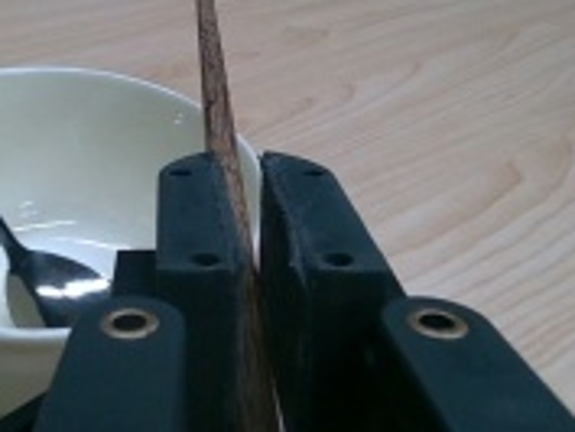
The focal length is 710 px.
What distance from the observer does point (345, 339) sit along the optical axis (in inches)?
3.15

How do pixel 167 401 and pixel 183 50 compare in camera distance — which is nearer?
pixel 167 401

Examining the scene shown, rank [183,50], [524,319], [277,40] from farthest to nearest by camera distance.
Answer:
[277,40] → [183,50] → [524,319]

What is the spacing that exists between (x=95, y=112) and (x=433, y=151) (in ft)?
0.646

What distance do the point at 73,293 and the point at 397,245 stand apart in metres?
0.151

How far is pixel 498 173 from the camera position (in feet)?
1.206

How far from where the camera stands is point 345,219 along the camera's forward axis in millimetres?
88

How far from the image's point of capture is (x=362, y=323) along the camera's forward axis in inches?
3.14

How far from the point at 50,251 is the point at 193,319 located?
169mm

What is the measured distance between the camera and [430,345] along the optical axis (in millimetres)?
71

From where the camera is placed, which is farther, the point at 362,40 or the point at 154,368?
the point at 362,40

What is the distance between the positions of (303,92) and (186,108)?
179 millimetres

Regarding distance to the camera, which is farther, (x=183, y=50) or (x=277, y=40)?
(x=277, y=40)

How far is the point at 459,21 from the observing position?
1.758 feet

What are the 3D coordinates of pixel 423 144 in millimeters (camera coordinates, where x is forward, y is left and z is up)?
(377, -68, 37)

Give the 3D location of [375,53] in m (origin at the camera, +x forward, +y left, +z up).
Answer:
(0.457, -0.054, 0.104)

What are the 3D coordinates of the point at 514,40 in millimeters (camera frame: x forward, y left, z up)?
(522, -157, 125)

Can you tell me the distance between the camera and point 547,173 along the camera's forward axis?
1.236ft

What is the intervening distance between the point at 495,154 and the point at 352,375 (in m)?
0.321

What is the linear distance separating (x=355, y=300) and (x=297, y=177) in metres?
0.025

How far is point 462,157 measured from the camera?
372 millimetres

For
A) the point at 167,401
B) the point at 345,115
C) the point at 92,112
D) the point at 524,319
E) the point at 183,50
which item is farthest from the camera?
the point at 183,50

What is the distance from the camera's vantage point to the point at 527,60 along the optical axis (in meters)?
0.496
